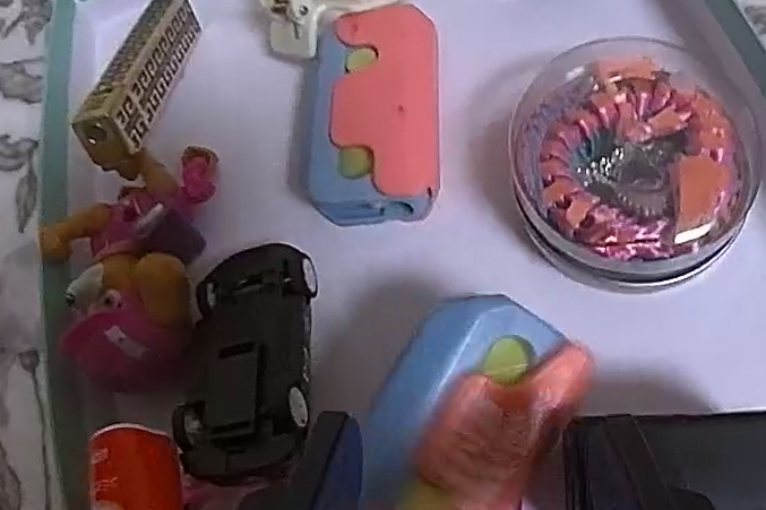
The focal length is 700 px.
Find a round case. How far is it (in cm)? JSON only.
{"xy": [627, 153], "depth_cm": 18.0}
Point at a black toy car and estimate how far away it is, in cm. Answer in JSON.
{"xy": [248, 356], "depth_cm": 16.7}
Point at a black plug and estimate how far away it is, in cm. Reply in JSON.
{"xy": [729, 458], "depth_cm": 13.8}
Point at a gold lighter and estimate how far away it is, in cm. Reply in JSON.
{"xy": [140, 74], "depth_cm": 20.3}
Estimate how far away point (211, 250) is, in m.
0.213
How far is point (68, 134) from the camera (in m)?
0.221
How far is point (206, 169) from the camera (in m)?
0.214
